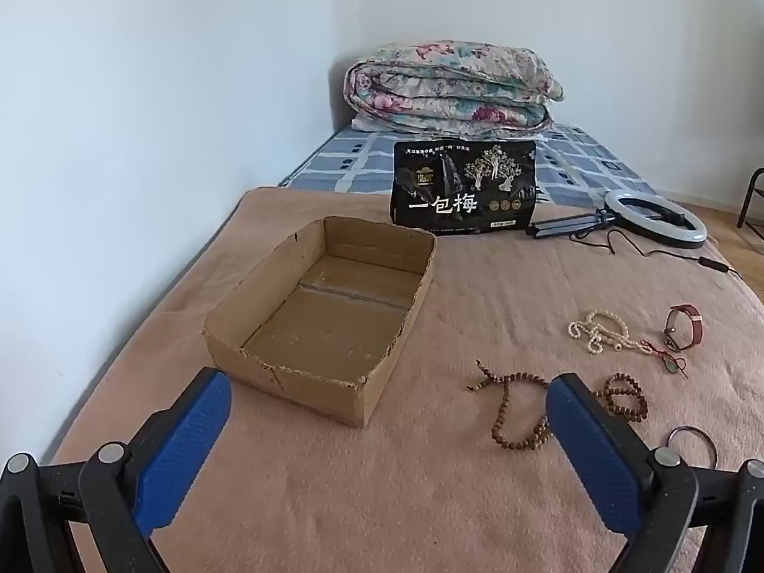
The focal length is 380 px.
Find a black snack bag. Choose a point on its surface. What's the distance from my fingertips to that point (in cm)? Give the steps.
Where the fingertips would meet: pixel (383, 364), depth ~ 13.1 cm
Black snack bag: pixel (450, 185), depth ~ 57.4 cm
Ahead = object depth - fingertip depth = 57.4 - 13.1 = 44.3 cm
Right of the fingertips ~ 10.2 cm
Down from the fingertips ~ -15.6 cm
Total distance = sqrt(ahead**2 + right**2 + down**2) = sqrt(44.3**2 + 10.2**2 + (-15.6)**2) = 48.1 cm
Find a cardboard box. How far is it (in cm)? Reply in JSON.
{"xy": [315, 325], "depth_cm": 41.8}
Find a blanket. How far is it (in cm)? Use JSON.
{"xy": [467, 90], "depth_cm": 115.4}
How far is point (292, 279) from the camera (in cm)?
47.0
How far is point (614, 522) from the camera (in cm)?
6.0
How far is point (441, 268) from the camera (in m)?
0.524
